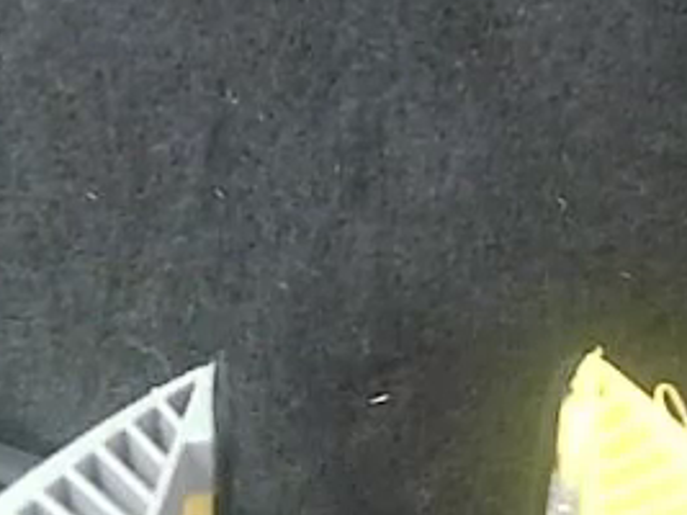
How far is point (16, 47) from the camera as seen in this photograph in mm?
156

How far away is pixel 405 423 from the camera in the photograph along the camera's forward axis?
0.150 metres

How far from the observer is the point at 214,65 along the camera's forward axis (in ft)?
0.510

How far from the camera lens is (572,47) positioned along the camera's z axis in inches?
6.08

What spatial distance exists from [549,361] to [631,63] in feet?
0.134

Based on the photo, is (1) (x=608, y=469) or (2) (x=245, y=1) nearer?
(1) (x=608, y=469)

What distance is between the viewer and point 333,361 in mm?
151

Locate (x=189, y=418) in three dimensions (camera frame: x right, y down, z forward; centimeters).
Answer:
(-1.5, 1.5, 11.2)

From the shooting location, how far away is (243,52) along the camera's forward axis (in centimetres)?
15.5

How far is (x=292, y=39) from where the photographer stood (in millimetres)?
155

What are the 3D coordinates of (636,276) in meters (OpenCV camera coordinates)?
(0.038, 0.002, 0.152)

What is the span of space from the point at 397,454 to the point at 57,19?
73 mm

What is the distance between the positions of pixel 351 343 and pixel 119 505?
5.4cm

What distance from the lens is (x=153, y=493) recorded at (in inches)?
4.07

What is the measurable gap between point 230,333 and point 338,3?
4.6 cm

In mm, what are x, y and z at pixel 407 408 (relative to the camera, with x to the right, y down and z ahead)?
(8, 19, 150)

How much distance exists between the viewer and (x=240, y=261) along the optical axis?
0.502 feet

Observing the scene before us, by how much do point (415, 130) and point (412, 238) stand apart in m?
0.014

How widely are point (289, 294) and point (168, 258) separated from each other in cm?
1.7

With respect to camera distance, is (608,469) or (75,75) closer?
(608,469)
